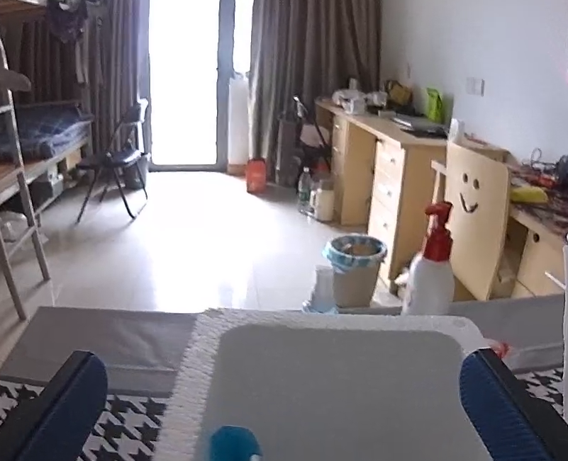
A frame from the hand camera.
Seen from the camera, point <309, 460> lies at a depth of 0.28 metres.
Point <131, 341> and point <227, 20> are 3.64 metres apart.
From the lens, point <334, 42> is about 3.54 metres away.
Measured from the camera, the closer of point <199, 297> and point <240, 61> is point <199, 297>.
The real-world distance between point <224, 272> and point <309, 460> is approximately 1.98 metres.
